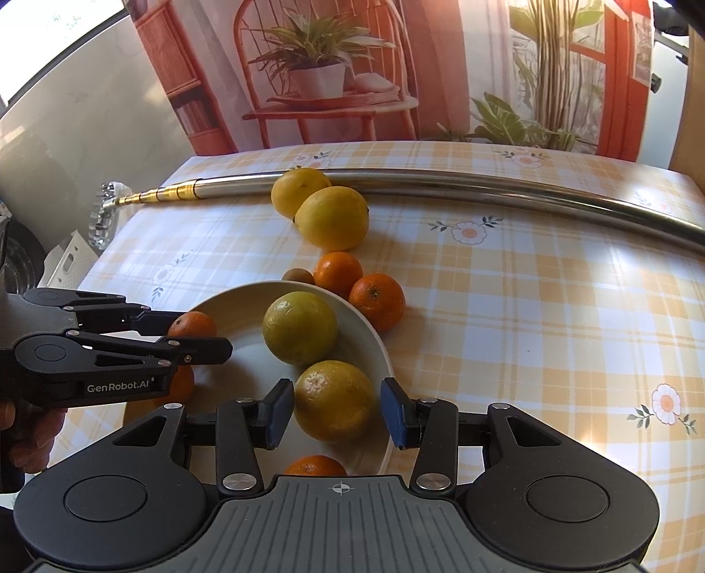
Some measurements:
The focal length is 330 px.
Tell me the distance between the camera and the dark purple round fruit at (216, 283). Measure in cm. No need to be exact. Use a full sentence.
There isn't a dark purple round fruit in this view.
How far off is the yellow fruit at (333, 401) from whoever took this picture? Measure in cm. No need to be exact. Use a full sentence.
The distance between the lens and the yellow fruit at (333, 401) is 14 cm.
